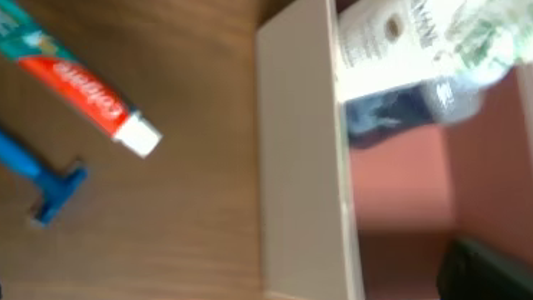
- Which direction of camera yaw, left or right, would take the toothpaste located at 53,68 farther from the middle of the image?
= right
- To push the toothpaste located at 53,68 out of the shot without it ever being centred, should the camera turn left or right?
= right
